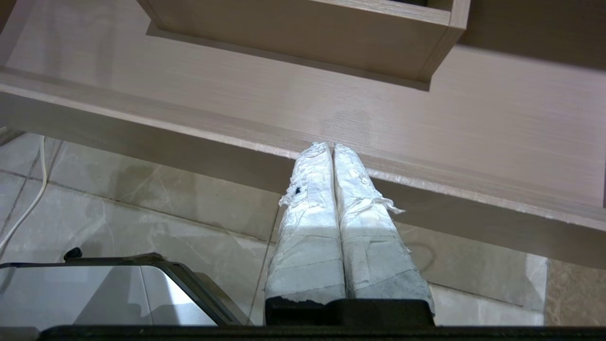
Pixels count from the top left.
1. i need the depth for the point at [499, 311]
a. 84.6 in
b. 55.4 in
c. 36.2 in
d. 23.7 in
d.
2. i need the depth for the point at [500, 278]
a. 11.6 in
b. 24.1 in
b.
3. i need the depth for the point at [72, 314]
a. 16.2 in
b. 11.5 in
a.
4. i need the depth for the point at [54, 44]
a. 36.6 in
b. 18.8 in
b.
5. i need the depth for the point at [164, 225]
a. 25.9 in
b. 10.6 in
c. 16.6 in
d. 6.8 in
a.
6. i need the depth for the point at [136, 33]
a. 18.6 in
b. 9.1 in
a.
